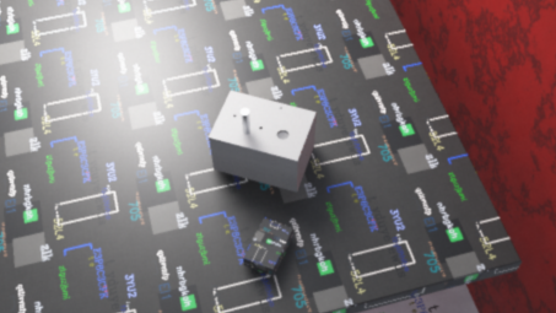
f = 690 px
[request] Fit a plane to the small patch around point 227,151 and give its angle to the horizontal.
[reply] 90°.
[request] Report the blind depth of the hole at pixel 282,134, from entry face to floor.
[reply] 5 mm.
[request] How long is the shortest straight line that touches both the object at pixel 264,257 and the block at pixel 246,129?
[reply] 62 mm.
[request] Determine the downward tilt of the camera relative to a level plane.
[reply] 55°.
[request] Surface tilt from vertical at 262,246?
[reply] 90°.
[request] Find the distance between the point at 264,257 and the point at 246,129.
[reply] 167 mm.
